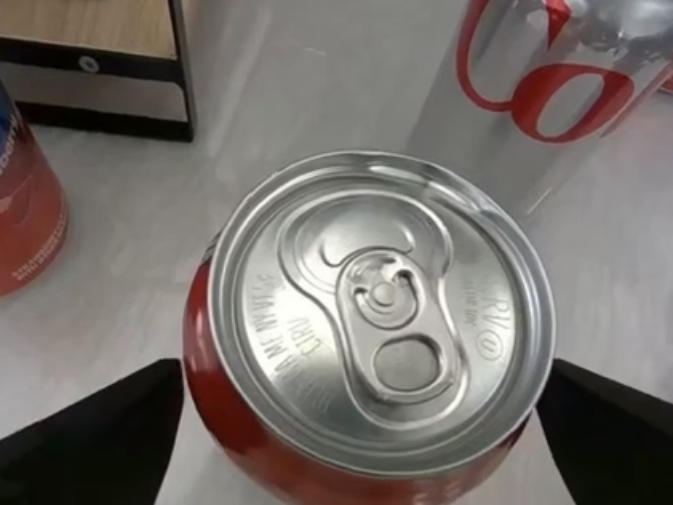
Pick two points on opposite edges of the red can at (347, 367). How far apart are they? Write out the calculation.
Physical span: about 6.7 cm
Endpoints: (268, 489), (468, 185)
Apparent span = sqrt((468 - 268)^2 + (489 - 185)^2) = 364 px
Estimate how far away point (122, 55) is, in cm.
19.2
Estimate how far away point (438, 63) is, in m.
0.271
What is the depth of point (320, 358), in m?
0.084
